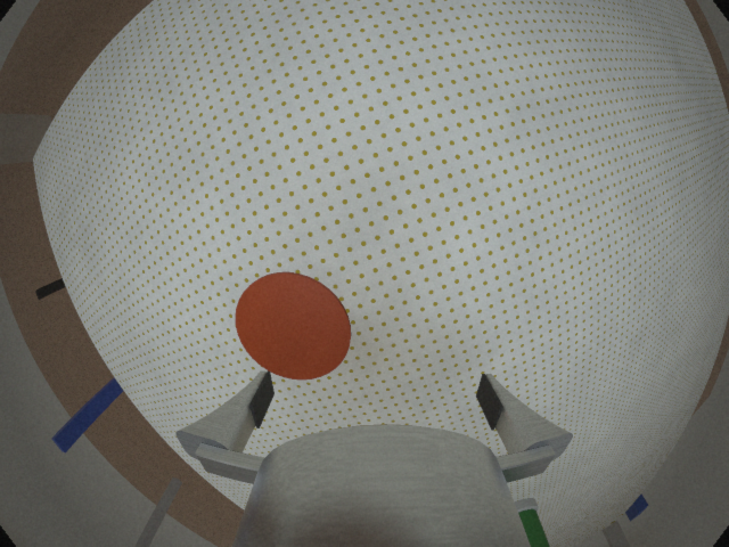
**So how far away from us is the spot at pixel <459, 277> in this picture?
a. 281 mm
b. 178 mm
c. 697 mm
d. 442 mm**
b. 178 mm

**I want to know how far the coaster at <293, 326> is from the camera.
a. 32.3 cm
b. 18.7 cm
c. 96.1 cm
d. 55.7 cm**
b. 18.7 cm

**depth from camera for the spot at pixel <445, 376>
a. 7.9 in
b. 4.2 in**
a. 7.9 in

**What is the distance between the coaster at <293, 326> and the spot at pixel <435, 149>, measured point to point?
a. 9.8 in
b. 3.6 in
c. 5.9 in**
c. 5.9 in

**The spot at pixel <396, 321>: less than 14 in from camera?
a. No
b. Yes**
b. Yes

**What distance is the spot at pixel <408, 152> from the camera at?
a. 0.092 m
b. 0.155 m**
b. 0.155 m

